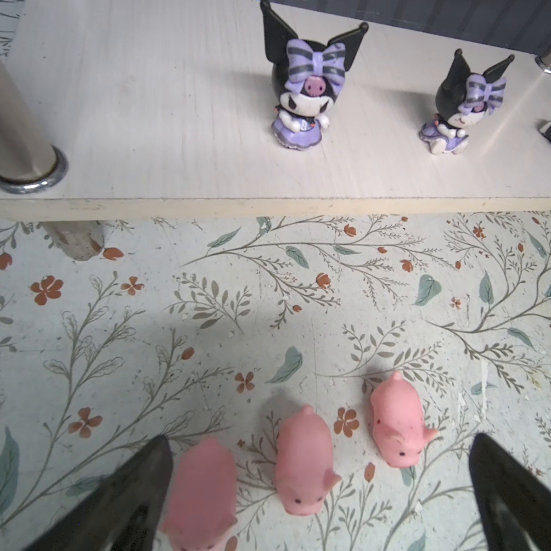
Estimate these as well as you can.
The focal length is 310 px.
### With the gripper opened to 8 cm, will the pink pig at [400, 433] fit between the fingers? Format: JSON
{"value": true}

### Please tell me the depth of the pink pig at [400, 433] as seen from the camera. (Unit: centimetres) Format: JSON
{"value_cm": 17.8}

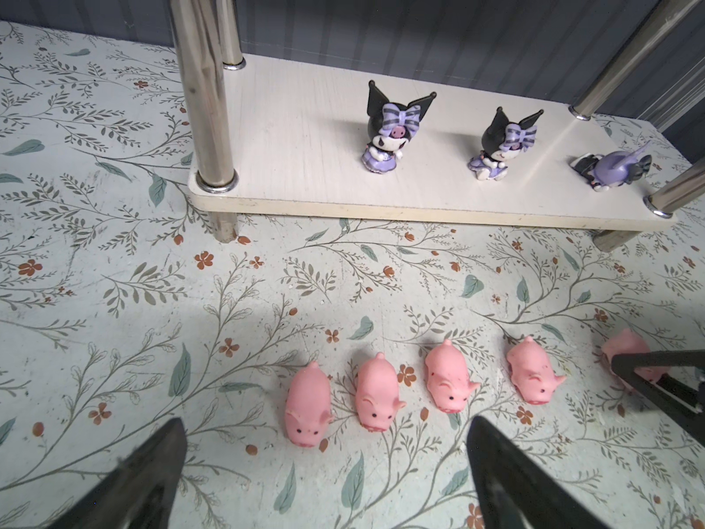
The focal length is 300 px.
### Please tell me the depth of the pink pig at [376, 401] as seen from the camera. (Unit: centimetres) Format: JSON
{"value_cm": 20.8}

